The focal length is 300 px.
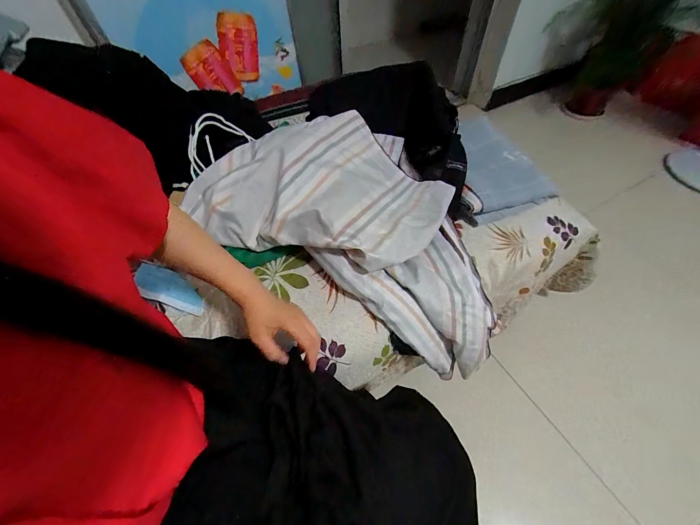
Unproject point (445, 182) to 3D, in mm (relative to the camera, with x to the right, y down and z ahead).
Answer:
(210, -175, 654)

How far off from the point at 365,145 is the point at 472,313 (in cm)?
41.7

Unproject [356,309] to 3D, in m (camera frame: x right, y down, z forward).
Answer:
(0.012, 0.092, 0.577)

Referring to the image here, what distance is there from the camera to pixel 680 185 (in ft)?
4.771

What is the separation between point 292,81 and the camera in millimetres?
1260

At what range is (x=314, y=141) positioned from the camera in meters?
0.615

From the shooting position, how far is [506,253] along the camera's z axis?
0.651m

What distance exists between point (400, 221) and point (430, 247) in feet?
0.286

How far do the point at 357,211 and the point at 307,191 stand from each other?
0.102 meters

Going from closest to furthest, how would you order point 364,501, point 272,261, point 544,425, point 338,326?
point 364,501 < point 338,326 < point 272,261 < point 544,425

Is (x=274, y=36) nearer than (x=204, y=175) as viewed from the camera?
No

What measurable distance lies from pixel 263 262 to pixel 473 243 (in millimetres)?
462

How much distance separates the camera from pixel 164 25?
961 millimetres

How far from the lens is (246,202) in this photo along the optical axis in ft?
1.871

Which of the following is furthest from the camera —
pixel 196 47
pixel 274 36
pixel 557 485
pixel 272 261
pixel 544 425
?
pixel 274 36

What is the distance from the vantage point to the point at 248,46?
1.121 metres

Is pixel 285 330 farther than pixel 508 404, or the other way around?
pixel 508 404

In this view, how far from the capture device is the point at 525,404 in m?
0.910

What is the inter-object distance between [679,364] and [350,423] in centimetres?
107.4

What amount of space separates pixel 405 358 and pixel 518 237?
0.369 m

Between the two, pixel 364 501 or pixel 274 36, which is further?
pixel 274 36

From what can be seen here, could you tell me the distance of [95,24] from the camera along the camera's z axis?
869 millimetres

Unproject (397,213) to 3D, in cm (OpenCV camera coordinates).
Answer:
(9.7, -10.0, 60.2)
